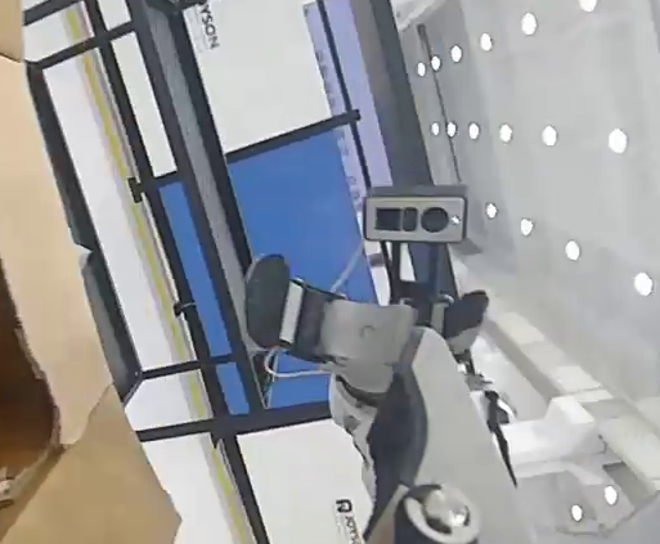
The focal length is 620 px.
Along the camera's viewing axis, point (49, 369) is 0.3 m out.
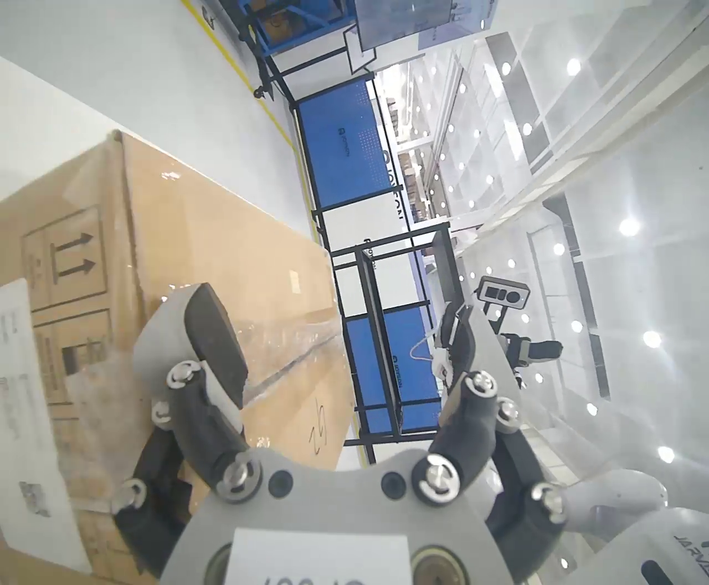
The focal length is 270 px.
Along the camera's viewing axis, point (375, 215) is 3.1 m out.
